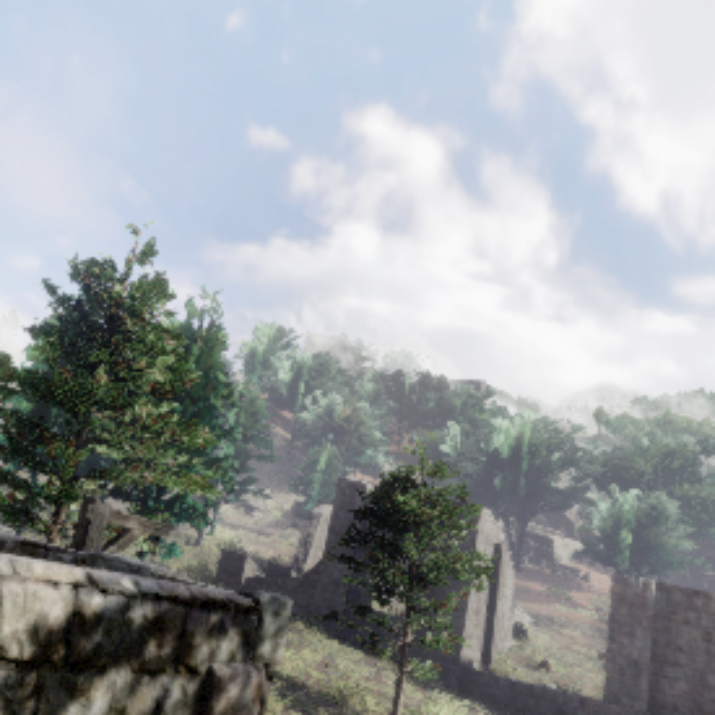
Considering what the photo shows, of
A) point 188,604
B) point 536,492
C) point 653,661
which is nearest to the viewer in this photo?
point 188,604

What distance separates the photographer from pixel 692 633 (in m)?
32.2

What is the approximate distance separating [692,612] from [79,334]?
2356 centimetres

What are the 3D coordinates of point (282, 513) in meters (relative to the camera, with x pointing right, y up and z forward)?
(-7.03, -13.28, 72.10)

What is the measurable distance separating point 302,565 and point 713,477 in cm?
4208

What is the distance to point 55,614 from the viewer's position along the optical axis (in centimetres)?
432

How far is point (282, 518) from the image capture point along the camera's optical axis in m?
71.6

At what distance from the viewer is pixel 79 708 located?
450cm

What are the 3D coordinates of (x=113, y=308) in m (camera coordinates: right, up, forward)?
(-6.43, 1.25, 20.80)

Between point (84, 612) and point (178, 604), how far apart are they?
84 centimetres

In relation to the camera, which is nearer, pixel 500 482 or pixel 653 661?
pixel 653 661

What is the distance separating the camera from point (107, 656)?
4694 mm

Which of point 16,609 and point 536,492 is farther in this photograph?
point 536,492

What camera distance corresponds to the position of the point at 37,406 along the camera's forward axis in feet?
117

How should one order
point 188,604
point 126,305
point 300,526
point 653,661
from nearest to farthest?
point 188,604, point 126,305, point 653,661, point 300,526

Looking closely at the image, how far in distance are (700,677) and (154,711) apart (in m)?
30.5

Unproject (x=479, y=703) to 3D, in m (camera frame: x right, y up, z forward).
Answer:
(3.84, -12.17, 31.98)

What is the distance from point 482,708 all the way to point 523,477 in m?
44.3

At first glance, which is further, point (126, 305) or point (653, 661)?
point (653, 661)

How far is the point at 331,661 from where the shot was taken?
29.6 meters

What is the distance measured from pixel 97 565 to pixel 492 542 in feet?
111

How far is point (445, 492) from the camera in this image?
2643 cm

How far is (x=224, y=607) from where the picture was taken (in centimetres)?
571
